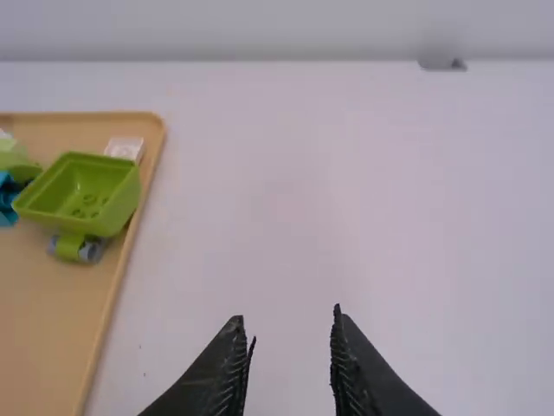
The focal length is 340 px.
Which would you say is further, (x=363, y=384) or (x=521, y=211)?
(x=521, y=211)

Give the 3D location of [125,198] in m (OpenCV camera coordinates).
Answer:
(-0.119, -0.009, 0.253)

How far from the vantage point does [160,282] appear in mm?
243

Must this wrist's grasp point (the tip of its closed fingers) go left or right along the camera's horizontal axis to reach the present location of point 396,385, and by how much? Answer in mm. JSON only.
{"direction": "right", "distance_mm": 19}

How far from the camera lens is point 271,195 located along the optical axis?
11.96 inches

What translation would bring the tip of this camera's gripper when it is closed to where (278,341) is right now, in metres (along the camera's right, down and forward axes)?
(-0.004, 0.049, 0.122)

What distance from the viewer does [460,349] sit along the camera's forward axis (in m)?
0.214

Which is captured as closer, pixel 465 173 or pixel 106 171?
pixel 106 171

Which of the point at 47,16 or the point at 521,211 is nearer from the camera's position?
the point at 521,211

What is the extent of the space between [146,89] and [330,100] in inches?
9.14

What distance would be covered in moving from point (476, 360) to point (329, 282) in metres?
0.104

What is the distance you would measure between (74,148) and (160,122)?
0.089 meters

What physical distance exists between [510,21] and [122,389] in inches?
25.11

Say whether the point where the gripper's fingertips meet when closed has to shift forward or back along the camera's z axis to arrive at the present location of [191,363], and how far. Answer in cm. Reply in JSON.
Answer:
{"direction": "back", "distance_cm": 2.9}

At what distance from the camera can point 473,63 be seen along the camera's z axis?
491 mm

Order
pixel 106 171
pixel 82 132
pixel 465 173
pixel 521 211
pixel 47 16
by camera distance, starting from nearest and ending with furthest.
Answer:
1. pixel 106 171
2. pixel 521 211
3. pixel 465 173
4. pixel 82 132
5. pixel 47 16

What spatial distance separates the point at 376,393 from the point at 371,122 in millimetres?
355

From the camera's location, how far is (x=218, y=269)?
251mm

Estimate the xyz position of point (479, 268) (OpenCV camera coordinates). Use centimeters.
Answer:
(14.9, 4.3, 25.5)

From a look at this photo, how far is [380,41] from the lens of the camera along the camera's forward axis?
49.7cm

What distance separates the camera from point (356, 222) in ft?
0.932

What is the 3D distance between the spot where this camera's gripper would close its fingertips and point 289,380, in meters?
0.125

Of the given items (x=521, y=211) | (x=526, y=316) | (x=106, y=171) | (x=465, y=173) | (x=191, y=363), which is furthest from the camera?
(x=465, y=173)

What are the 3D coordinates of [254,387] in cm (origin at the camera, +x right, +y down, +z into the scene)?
(-1.7, 10.4, 19.8)

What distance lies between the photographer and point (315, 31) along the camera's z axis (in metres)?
0.483

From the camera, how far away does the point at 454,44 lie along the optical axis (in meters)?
0.505

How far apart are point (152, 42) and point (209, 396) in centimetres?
52.9
